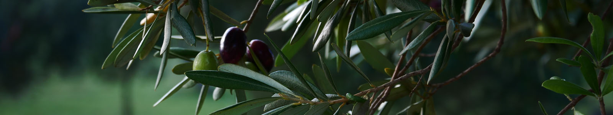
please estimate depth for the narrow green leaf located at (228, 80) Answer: Roughly 14.4 in.
